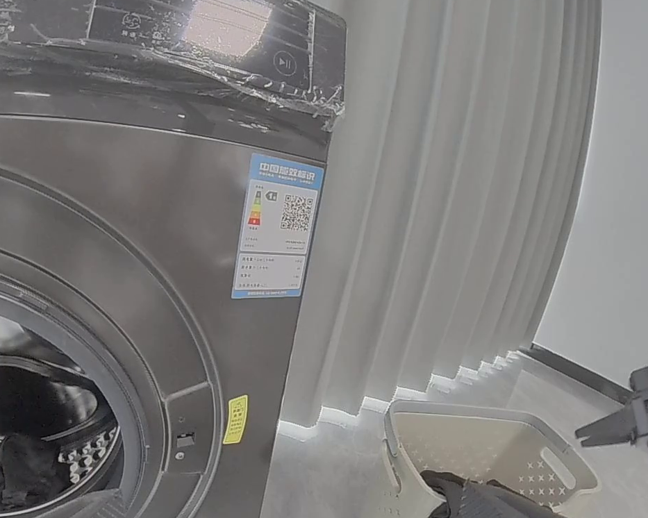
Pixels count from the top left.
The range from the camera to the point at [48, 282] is 19.2 centimeters.
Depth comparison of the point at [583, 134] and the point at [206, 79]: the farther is the point at [583, 134].
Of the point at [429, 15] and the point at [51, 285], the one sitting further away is the point at [429, 15].
